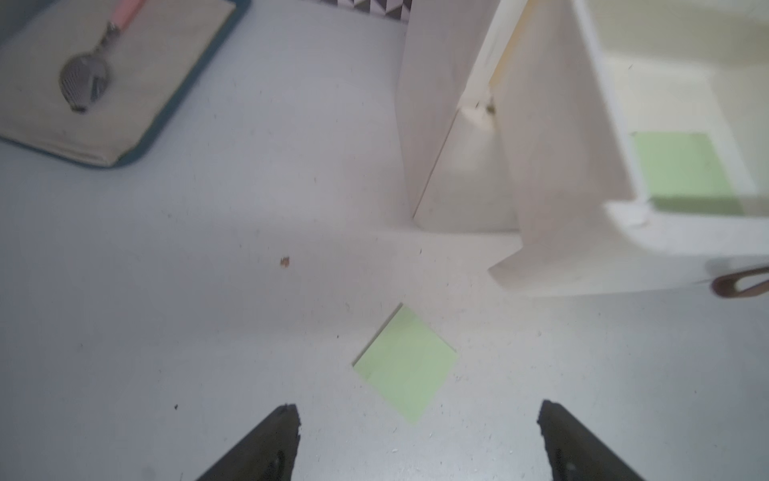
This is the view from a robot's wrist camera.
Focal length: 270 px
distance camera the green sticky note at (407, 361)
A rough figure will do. 28 centimetres.
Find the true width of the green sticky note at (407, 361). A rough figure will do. 8 centimetres.
